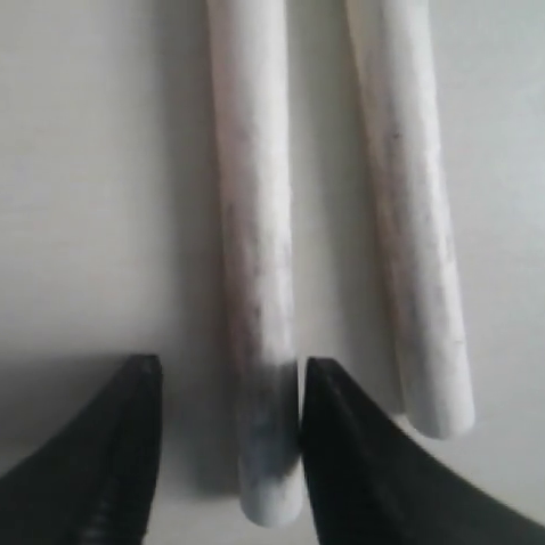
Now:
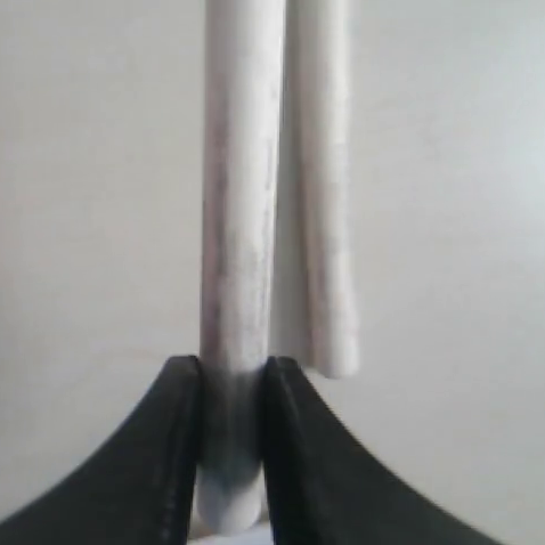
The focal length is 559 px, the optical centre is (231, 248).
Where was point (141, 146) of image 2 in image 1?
[127, 61]
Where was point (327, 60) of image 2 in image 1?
out of view
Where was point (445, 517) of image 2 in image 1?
on the gripper
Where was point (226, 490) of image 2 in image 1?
moved
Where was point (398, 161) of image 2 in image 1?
[526, 133]
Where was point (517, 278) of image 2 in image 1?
out of view
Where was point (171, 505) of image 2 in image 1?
on the gripper
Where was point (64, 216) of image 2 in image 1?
out of view
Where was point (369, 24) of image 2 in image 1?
out of view
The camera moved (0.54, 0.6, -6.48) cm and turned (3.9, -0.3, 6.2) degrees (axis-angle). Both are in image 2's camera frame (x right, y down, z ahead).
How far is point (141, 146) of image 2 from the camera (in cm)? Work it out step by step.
Match in image 1: (127, 61)
Lens distortion: small
With the camera's turn undone = (127, 61) rotated by (-3.9, 0.3, -6.2) degrees = (115, 114)
Parallax in y = 114 - 146 = -32 px
Pixels from centre = 114 - 248 = -134 px
Depth = (focal length * move down - pixels from centre * move ahead) / parallax = (559 * 0.6 - (-134) * (-6.48)) / (-32) = (335.4 - 868.32) / (-32) = -532.92 / (-32) = 16.7 cm
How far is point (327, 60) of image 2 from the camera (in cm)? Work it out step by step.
Match in image 1: out of view, so can't triangulate
Estimated depth: about 17.5 cm
